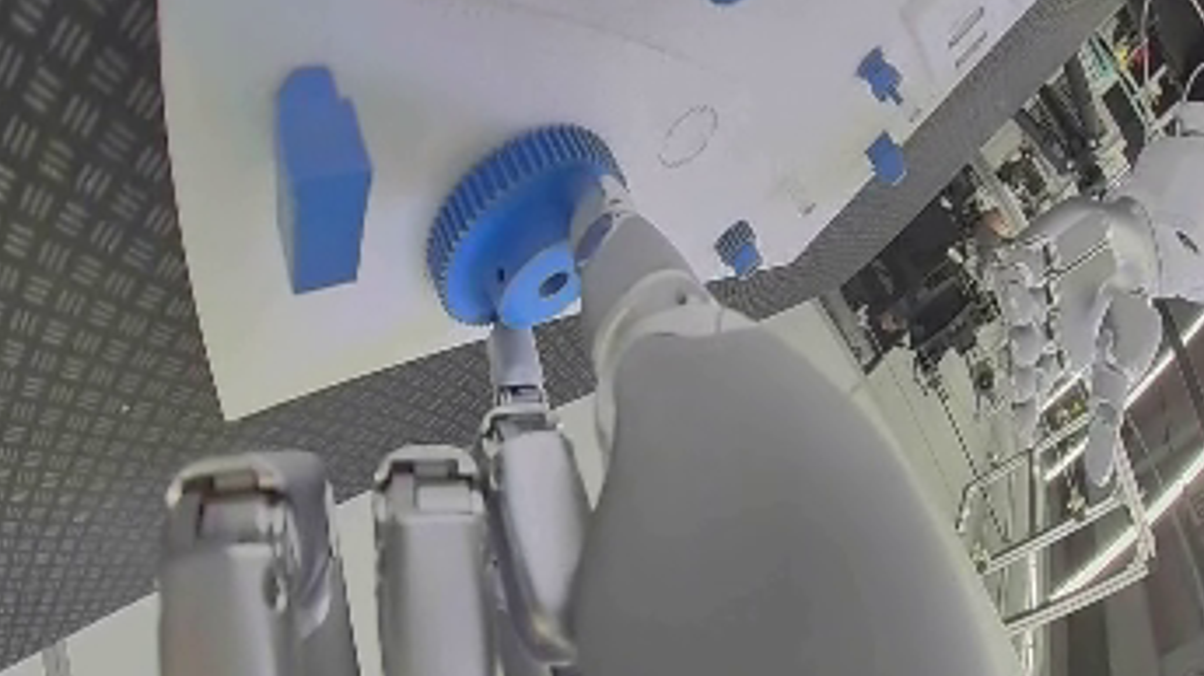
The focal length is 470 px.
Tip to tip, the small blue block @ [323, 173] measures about 0.033 metres.
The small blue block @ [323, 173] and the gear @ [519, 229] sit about 0.068 metres from each other.
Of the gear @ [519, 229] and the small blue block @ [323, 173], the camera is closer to the small blue block.
